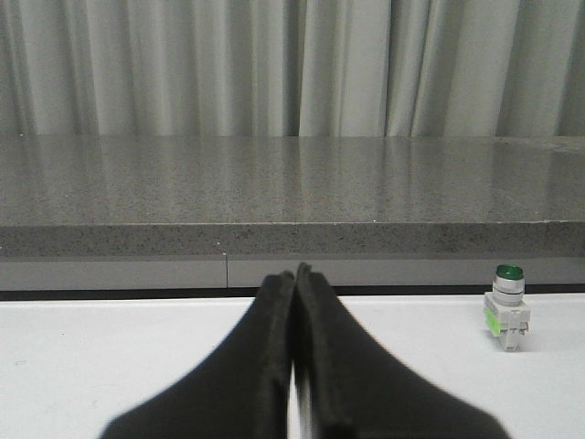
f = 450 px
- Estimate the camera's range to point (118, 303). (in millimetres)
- 529 mm
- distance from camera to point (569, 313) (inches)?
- 20.0 in
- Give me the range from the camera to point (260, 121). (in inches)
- 43.6 in
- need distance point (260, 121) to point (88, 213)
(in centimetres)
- 62.4 cm
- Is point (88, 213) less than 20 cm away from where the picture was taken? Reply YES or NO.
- NO
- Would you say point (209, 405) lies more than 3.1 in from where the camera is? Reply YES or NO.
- NO
